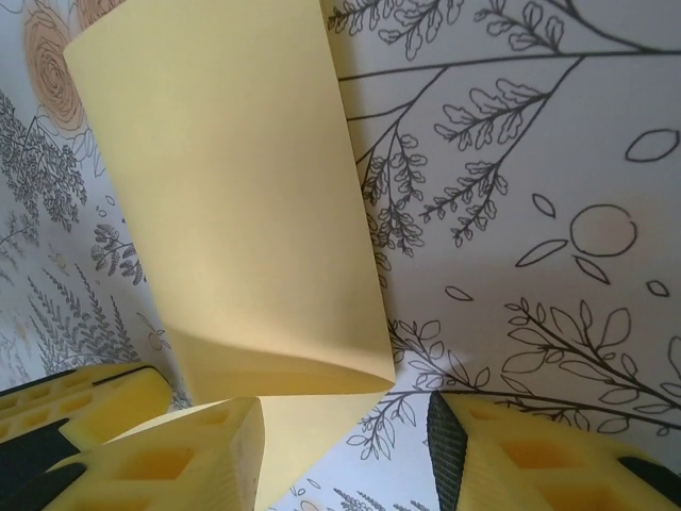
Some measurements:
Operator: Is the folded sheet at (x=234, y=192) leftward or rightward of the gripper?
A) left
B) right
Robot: A
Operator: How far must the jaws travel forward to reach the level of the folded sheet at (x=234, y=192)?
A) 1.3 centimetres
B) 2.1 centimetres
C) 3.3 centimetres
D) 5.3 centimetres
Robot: C
